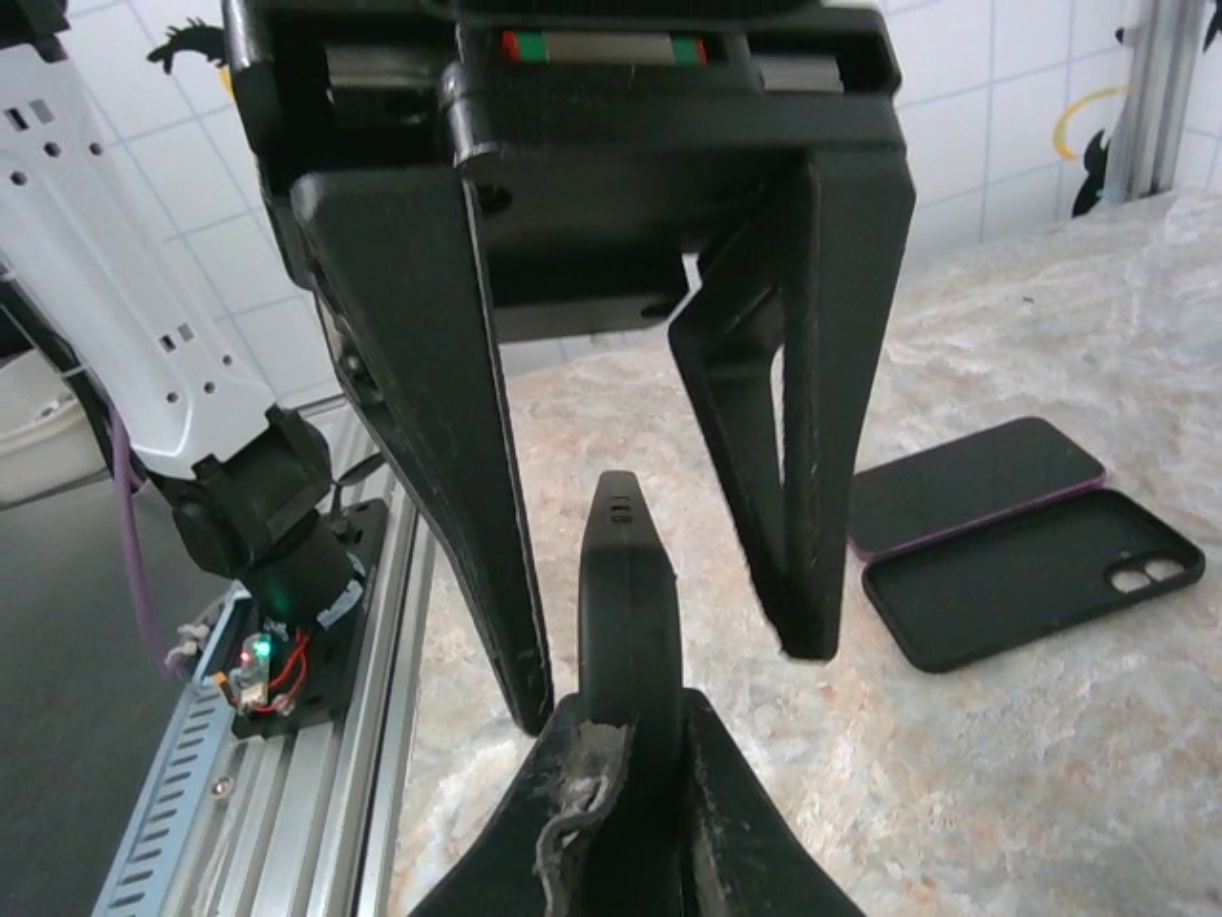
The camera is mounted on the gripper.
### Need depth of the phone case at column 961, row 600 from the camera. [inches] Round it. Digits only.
15

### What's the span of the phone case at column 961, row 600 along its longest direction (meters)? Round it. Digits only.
0.15

